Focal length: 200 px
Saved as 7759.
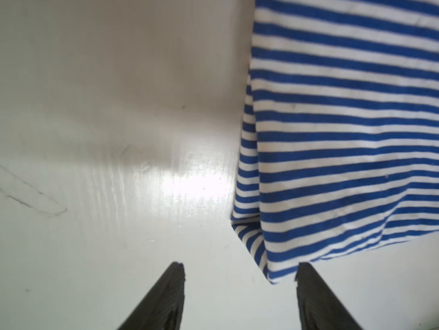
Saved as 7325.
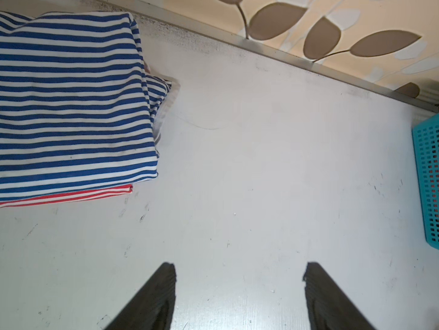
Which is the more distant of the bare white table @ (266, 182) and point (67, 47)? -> bare white table @ (266, 182)
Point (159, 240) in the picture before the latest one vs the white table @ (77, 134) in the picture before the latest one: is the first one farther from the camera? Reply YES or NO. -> YES
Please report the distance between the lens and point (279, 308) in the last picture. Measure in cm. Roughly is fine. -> 33
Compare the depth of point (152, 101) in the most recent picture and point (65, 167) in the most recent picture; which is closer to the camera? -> point (65, 167) in the most recent picture
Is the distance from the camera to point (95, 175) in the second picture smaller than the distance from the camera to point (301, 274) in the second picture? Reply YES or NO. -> YES
